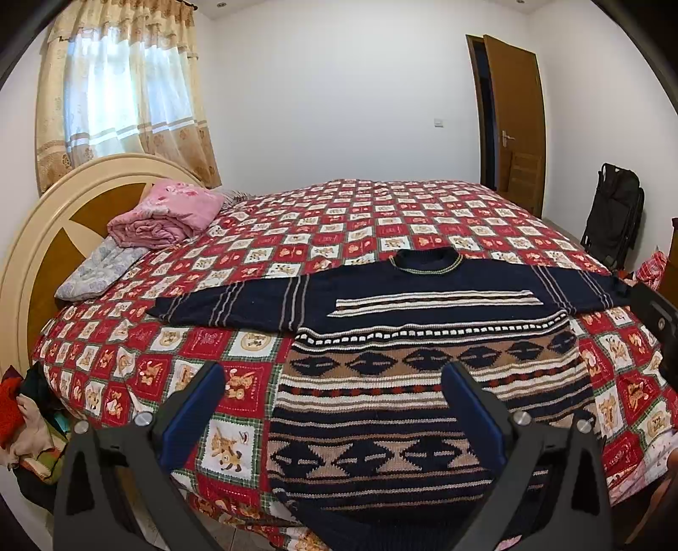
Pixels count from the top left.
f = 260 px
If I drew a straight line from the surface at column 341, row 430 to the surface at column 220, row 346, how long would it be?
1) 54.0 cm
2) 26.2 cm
2
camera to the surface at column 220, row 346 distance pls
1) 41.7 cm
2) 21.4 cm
1
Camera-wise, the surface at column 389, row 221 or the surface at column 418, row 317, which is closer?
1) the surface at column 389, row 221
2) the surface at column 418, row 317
2
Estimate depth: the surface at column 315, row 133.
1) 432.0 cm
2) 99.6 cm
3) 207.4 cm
3
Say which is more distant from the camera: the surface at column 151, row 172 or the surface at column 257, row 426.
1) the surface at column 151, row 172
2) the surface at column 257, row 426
1
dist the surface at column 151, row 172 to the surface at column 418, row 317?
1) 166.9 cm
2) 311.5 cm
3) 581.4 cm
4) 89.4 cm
1
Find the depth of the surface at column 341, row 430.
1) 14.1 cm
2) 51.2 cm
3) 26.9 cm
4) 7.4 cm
3
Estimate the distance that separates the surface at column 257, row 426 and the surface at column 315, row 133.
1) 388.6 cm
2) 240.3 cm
2
